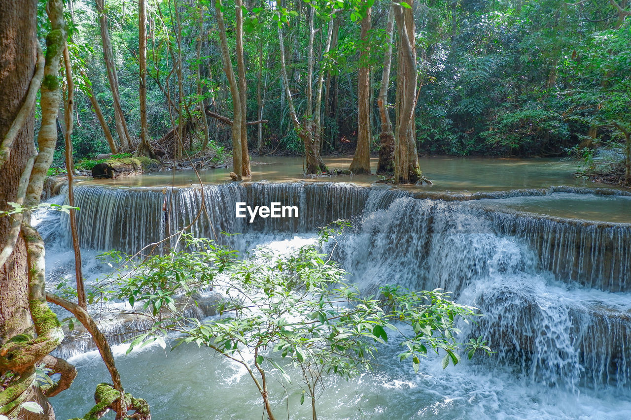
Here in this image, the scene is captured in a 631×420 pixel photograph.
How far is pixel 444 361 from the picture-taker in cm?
223

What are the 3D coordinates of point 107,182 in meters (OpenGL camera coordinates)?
(-4.80, 0.63, -9.67)

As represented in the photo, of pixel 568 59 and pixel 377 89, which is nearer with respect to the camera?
pixel 568 59

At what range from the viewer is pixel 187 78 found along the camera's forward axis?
54.4 feet

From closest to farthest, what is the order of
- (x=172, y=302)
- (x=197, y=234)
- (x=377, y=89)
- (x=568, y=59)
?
(x=172, y=302), (x=197, y=234), (x=568, y=59), (x=377, y=89)

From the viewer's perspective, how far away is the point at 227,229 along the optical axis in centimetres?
921

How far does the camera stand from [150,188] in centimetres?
851

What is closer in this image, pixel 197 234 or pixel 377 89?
pixel 197 234

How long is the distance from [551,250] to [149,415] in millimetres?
5363

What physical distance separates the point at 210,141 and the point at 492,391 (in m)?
12.8

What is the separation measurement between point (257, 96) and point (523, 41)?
34.9 feet

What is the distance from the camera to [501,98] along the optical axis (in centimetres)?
1631

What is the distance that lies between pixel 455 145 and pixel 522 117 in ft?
11.0

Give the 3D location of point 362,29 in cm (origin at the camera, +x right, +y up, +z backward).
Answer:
(108, 418, -970)

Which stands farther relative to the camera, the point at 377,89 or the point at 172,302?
the point at 377,89

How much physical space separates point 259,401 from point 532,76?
1590 centimetres

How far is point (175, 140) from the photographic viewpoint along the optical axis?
12.5m

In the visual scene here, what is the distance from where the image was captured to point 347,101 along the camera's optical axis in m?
18.6

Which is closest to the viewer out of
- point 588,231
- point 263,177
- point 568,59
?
point 588,231

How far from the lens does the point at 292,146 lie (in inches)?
716

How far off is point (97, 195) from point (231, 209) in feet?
8.80

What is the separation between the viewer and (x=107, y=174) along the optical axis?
1050 cm

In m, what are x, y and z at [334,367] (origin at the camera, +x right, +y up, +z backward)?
(0.12, -0.98, -2.59)
